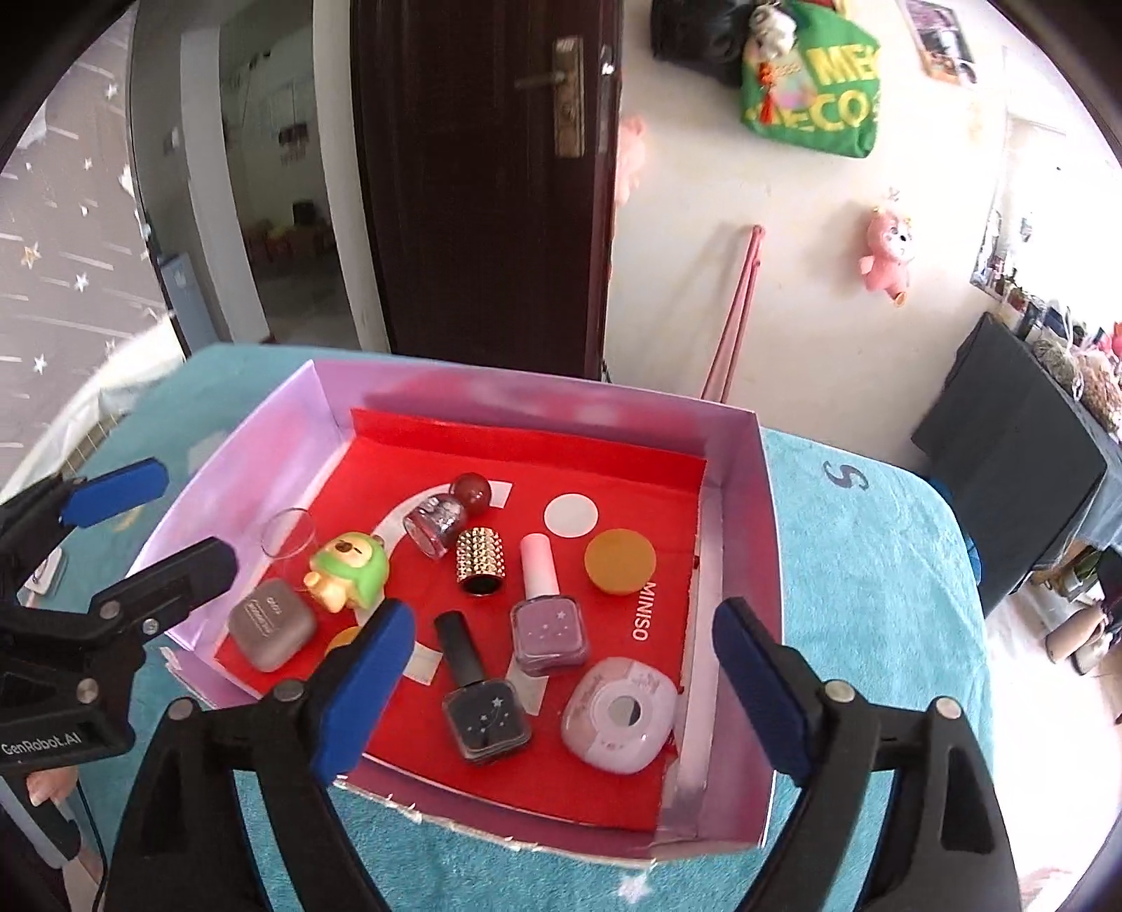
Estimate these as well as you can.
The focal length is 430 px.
Turning the image 90 degrees clockwise, in which half would the box seen at (x=282, y=454) land, top or bottom?

top

Suppose the box seen at (x=282, y=454) gets bumped leftward in the photo. Does that move it toward the centre?

no

